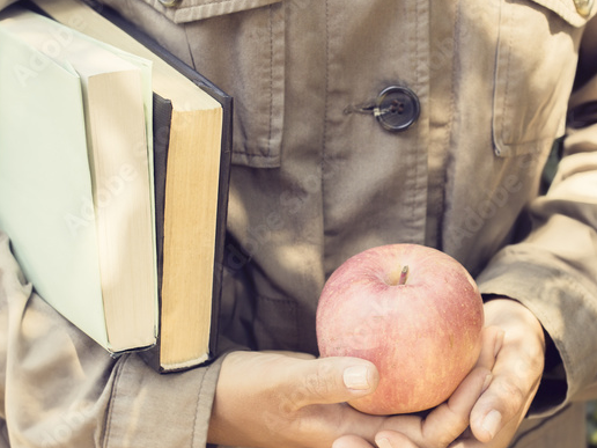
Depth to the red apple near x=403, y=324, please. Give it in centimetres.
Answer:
It's roughly 75.0 cm from the lens.
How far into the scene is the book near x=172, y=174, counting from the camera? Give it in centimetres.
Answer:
I'd estimate 72.2 cm.
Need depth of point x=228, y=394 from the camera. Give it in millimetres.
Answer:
About 753 mm.
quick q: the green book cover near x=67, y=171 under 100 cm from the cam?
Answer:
Yes.
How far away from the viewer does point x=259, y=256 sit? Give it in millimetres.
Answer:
Somewhere near 807 mm.
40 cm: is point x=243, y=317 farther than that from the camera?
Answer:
Yes.
